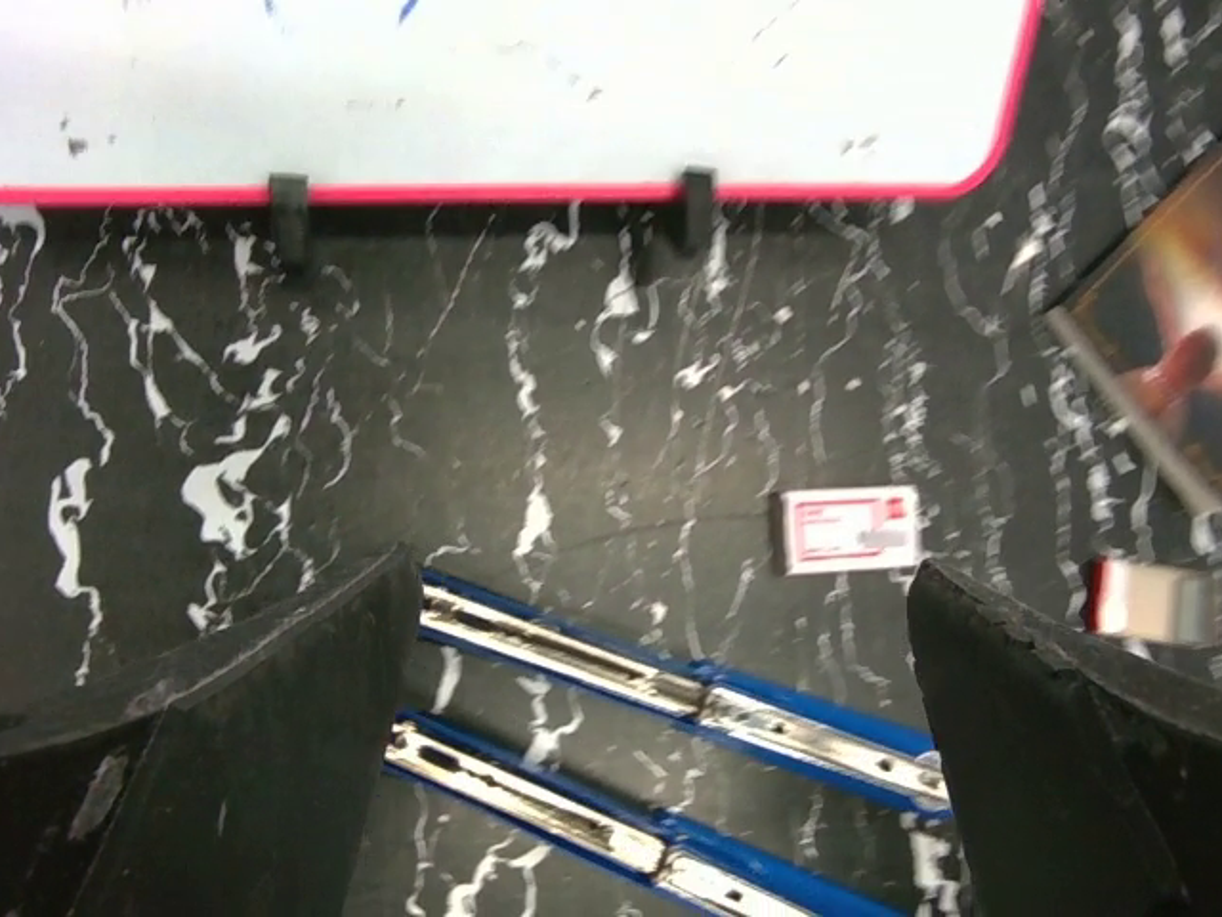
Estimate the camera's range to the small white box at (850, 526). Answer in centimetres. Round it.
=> About 39 cm from the camera.
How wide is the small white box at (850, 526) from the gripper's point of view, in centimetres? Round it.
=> Just about 4 cm.
